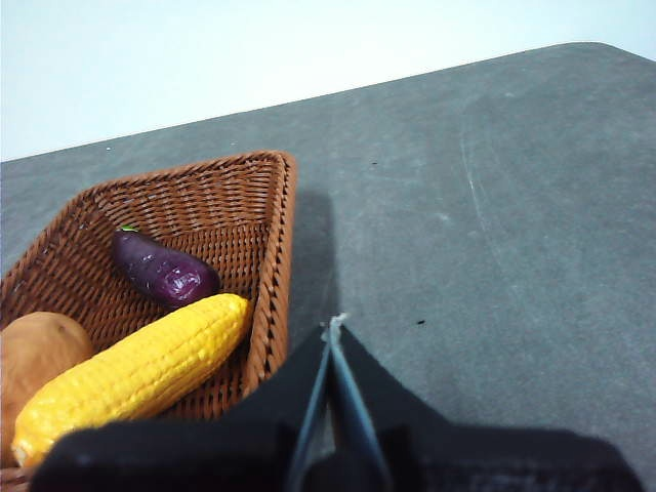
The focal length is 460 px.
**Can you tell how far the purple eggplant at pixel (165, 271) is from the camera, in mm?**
287 millimeters

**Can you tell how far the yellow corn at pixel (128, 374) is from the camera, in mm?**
213 millimeters

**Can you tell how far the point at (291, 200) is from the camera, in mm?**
329 millimeters

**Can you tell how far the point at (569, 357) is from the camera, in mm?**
251 millimeters

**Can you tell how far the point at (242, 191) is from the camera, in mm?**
398 millimeters

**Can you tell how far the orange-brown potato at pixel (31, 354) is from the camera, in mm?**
225 millimeters

